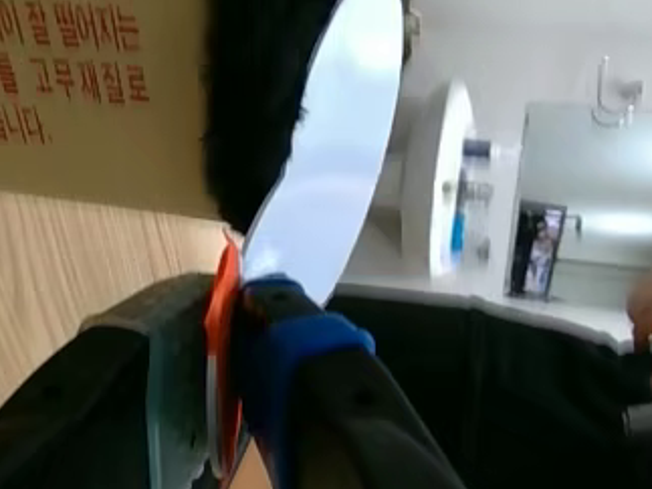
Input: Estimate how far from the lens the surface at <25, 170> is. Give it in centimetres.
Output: 14.2 cm
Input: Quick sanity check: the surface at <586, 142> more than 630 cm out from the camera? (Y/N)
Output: N
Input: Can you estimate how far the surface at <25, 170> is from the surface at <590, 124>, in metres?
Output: 2.470 m
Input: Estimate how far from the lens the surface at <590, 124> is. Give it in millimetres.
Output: 2432 mm
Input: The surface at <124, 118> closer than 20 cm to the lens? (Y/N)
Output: Y
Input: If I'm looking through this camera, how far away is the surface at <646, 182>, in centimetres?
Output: 279.0 cm
